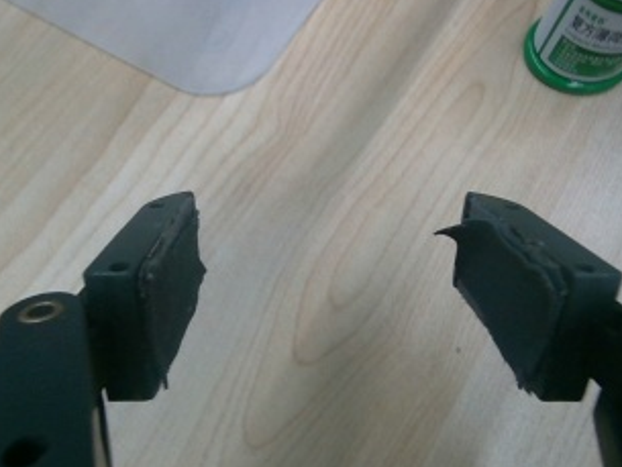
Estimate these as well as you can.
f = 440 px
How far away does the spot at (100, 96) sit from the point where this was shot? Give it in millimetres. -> about 185 millimeters
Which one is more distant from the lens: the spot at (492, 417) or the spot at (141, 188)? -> the spot at (141, 188)
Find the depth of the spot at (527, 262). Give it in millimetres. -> about 80 millimeters
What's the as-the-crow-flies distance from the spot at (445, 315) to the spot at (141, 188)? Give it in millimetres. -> about 120 millimeters
